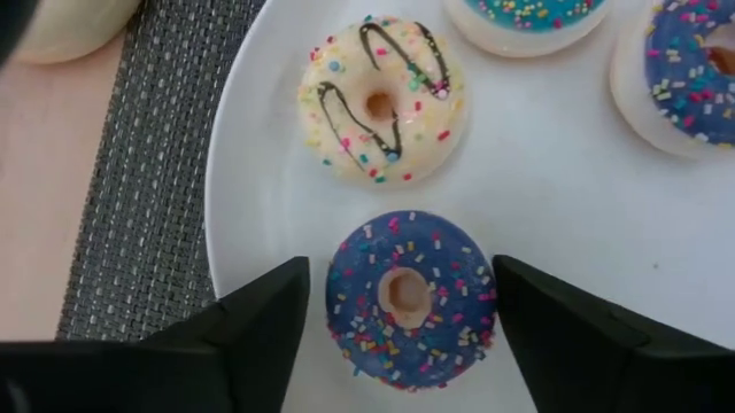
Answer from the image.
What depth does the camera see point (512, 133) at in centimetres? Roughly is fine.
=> 11 centimetres
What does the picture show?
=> A dark gripper reaches around a blue sprinkled donut on a white plate, with other decorated donuts nearby.
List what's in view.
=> Decorated donuts, a white plate, a dark woven mat, a pale pinkish surface, a partly visible cream-colored object and black gripper fingers.
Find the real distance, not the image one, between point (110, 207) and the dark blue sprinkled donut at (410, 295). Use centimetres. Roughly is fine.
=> 12 centimetres
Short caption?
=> Gripper over sprinkled donuts on a plate
